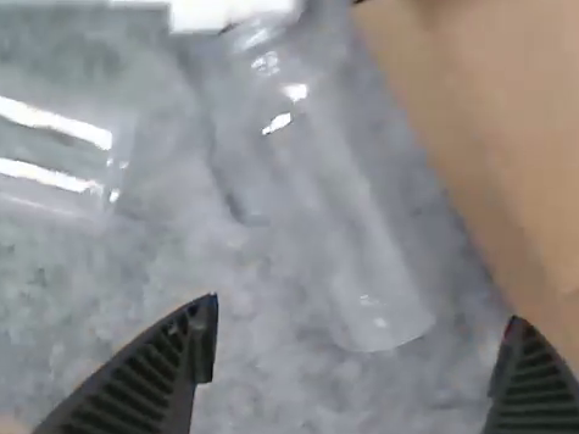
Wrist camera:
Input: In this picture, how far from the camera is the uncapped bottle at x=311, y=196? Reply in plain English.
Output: The camera is separated from the uncapped bottle at x=311, y=196 by 21 cm.
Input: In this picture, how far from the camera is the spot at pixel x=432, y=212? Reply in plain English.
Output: The camera is separated from the spot at pixel x=432, y=212 by 22 cm.
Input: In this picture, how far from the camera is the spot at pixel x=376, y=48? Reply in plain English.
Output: The camera is separated from the spot at pixel x=376, y=48 by 20 cm.
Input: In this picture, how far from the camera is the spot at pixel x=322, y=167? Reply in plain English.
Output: The camera is separated from the spot at pixel x=322, y=167 by 21 cm.
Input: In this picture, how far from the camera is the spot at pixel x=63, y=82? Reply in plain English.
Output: The camera is separated from the spot at pixel x=63, y=82 by 19 cm.
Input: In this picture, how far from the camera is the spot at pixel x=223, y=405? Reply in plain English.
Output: The camera is separated from the spot at pixel x=223, y=405 by 22 cm.
